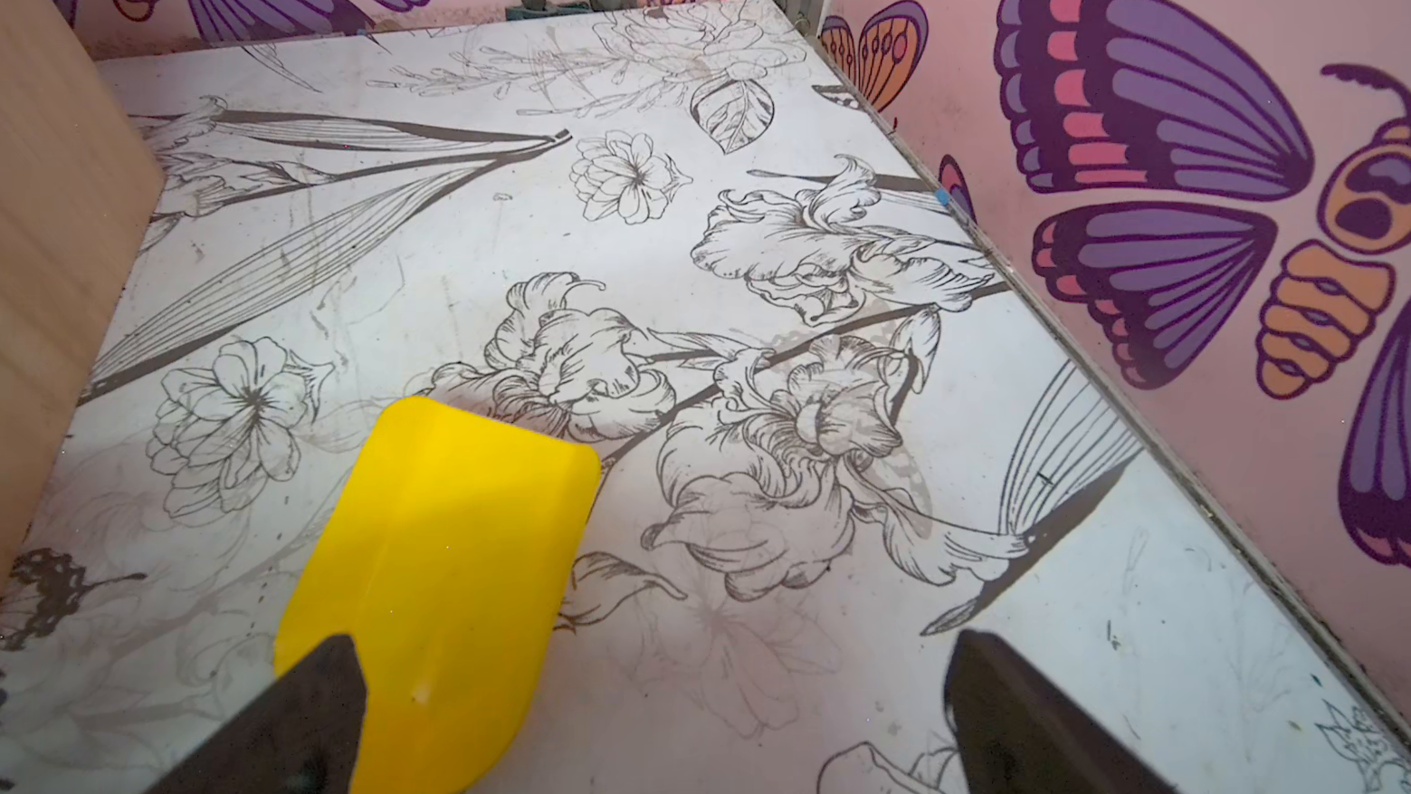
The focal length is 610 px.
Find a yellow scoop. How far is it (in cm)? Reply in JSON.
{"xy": [451, 540], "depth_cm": 16.9}
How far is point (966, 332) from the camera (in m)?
0.24
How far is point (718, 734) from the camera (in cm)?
15.5
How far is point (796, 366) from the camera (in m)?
0.23
